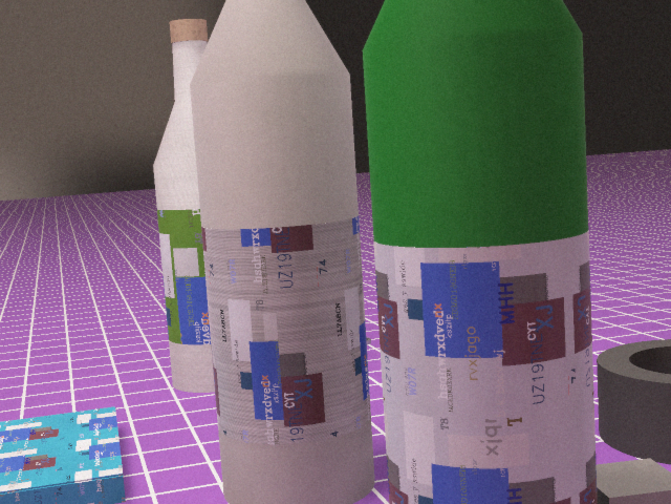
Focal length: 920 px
Question: What is the distance between point (592,305) and point (461,426), measured point to point?
(A) 695 mm (B) 1330 mm
Answer: A

Question: Let me know whether point (596,324) is farther from the camera than 400 mm.
(A) No (B) Yes
Answer: B

Question: What's the camera's distance to point (592,305)?
(A) 2593 mm (B) 4168 mm (C) 1004 mm (D) 1613 mm
Answer: C

Question: Depth estimate for point (386,422), please.
(A) 816 mm (B) 263 mm (C) 560 mm (D) 384 mm
Answer: D

